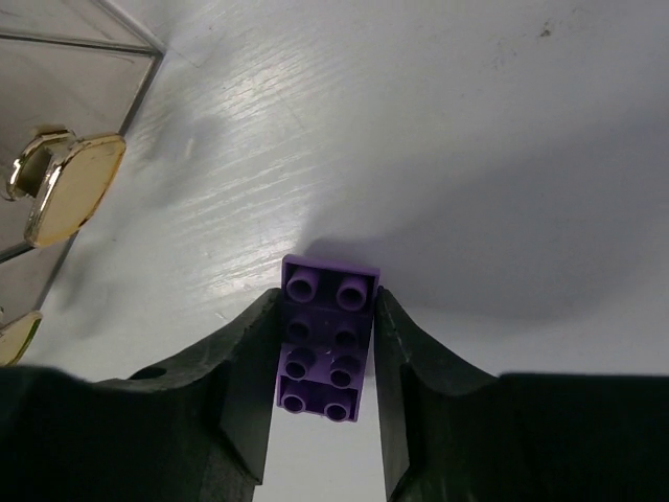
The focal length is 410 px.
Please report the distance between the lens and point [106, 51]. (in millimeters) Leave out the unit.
134
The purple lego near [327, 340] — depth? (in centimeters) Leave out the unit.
14.3
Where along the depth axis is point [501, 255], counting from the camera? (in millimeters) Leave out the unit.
140
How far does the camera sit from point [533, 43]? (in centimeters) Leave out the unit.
11.5
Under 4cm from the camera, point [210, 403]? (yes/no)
No
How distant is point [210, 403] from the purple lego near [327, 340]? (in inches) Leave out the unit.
3.0
